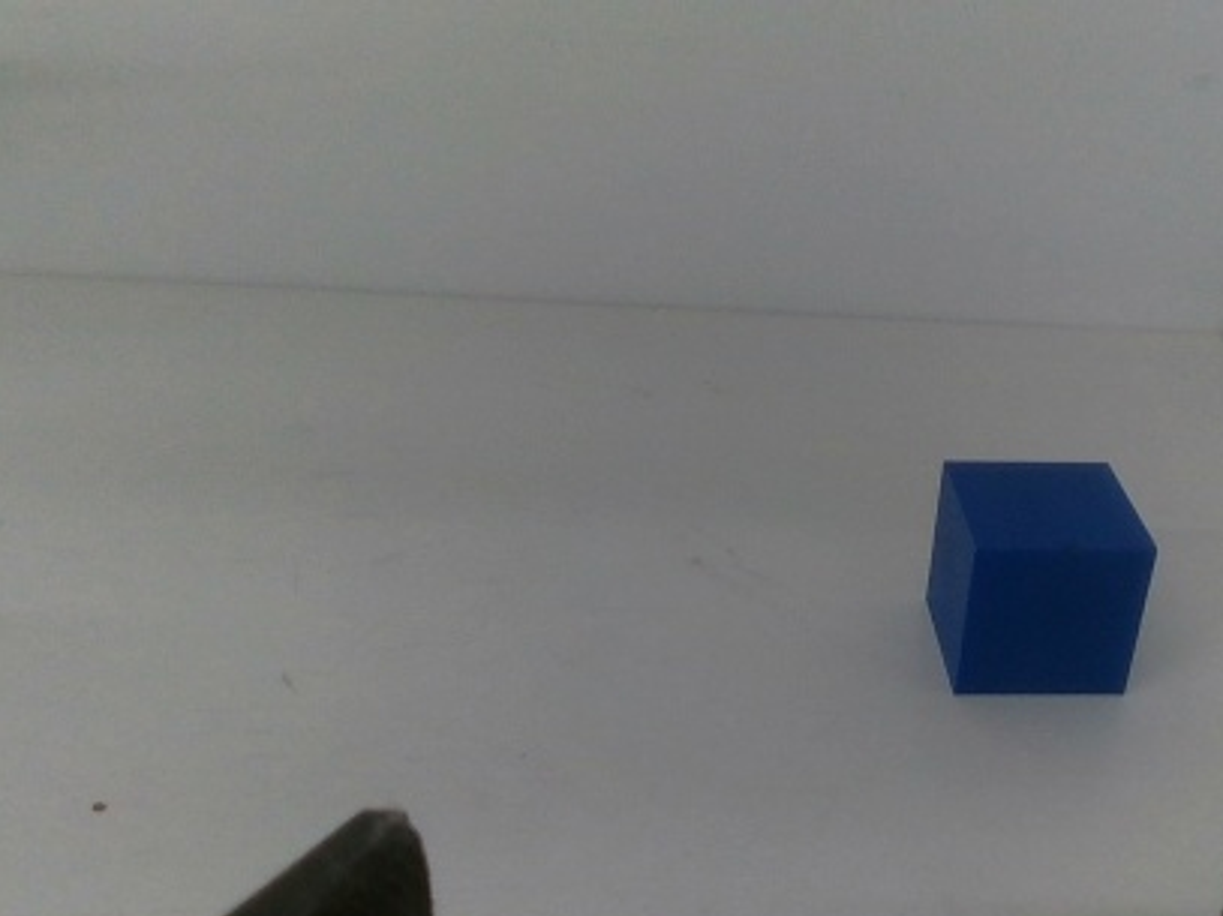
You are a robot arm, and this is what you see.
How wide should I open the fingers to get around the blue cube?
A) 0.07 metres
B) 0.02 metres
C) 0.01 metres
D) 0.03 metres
A)
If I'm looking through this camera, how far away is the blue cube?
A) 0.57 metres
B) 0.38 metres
B)
